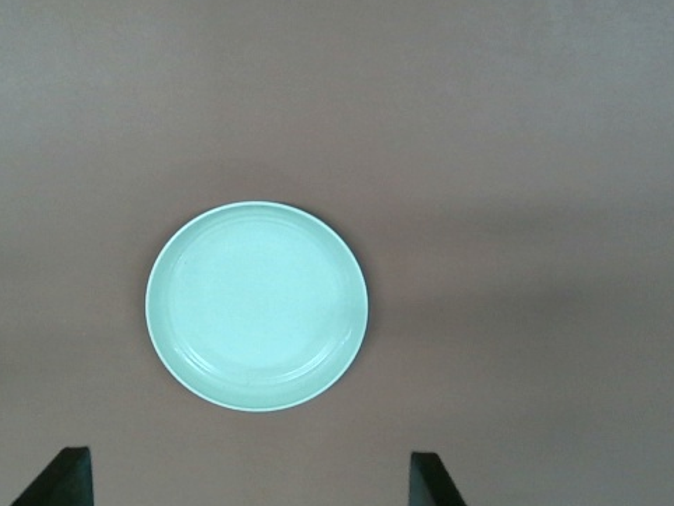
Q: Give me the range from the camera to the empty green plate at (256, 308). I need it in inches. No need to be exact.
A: 20
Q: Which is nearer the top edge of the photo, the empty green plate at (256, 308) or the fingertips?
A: the empty green plate at (256, 308)
